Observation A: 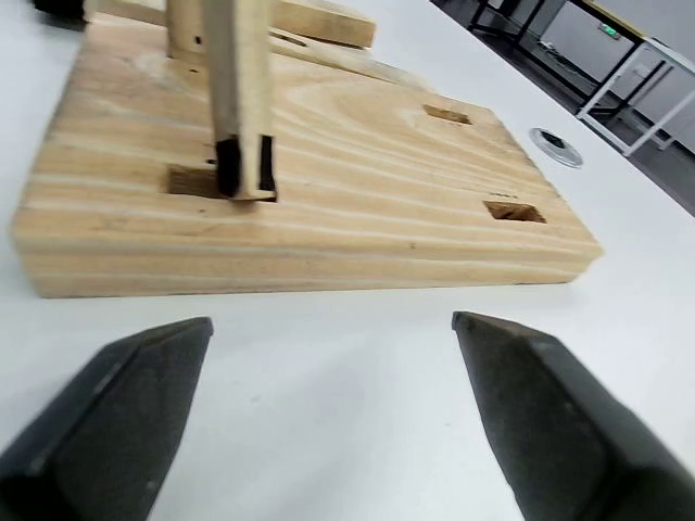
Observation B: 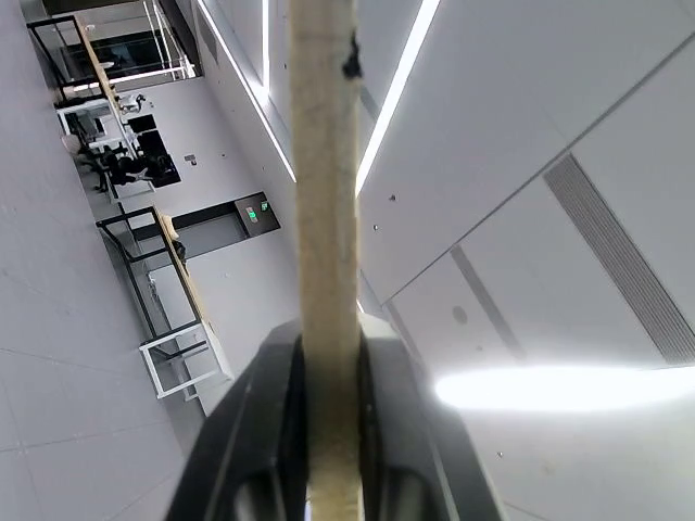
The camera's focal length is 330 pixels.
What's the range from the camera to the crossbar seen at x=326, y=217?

~66 mm

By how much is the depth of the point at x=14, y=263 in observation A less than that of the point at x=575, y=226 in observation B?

1491 mm

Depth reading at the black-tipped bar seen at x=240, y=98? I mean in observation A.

~95 mm

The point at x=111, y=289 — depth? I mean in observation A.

~109 mm

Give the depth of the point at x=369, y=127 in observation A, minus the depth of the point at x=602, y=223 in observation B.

-1319 mm

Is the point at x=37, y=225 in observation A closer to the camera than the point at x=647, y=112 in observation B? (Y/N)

Y

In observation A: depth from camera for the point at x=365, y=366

~126 mm

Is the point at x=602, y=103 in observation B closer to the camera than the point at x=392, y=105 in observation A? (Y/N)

N

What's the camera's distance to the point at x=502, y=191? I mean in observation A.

~181 mm

